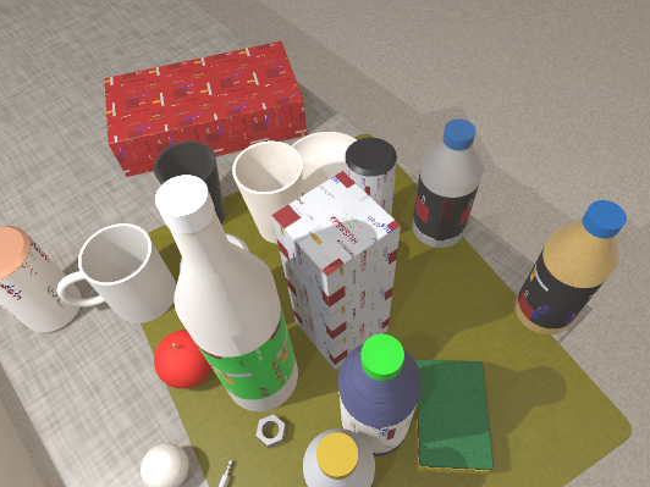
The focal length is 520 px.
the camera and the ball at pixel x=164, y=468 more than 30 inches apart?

Nope.

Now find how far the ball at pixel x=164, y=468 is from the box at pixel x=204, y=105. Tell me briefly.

About 17.4 inches apart.

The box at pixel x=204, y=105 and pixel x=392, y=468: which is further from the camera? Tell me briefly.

The box at pixel x=204, y=105, by depth.

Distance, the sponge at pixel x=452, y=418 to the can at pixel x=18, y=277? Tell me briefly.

It's about 17.1 inches.

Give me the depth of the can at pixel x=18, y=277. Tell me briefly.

Around 19.8 inches.

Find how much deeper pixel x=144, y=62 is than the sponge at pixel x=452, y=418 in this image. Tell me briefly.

About 14.1 inches further away.

